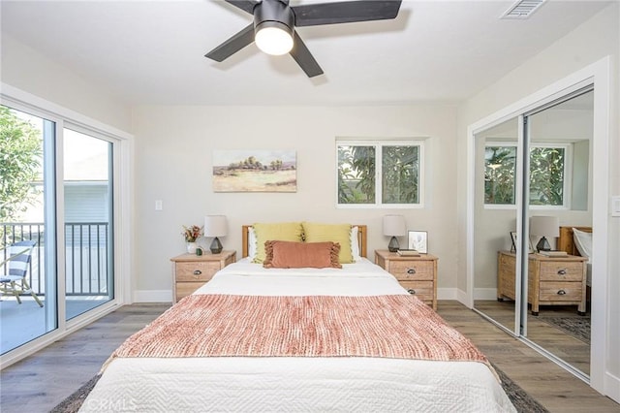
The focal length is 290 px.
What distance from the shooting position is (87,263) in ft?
10.6

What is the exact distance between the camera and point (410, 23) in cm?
195

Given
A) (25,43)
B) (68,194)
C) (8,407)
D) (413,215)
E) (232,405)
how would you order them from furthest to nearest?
(413,215) → (68,194) → (25,43) → (8,407) → (232,405)

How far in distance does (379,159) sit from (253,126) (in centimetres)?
165

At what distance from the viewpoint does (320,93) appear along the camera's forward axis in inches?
125

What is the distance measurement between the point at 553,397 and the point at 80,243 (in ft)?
14.2

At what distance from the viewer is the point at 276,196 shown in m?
3.58

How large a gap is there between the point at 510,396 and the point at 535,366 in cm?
55

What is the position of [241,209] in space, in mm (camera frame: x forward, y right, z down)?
(3590, -848, 42)

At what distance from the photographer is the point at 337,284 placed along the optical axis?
2275 millimetres

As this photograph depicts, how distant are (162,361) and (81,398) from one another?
117 cm

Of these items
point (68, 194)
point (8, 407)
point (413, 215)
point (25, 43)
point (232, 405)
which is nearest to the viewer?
point (232, 405)

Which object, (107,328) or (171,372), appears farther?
(107,328)

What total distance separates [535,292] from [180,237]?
12.3 feet

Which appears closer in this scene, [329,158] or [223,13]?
[223,13]

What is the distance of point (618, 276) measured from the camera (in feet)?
5.84

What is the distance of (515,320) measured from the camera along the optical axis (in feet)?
8.75

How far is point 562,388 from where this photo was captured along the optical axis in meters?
1.92

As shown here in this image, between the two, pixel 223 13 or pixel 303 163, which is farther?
pixel 303 163

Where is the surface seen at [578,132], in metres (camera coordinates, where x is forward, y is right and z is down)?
(2.08, 1.94, -0.53)

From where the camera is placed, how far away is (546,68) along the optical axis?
230cm

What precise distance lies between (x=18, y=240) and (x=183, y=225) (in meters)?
1.46

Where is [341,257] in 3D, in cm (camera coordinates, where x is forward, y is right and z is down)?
(303, 33, 53)
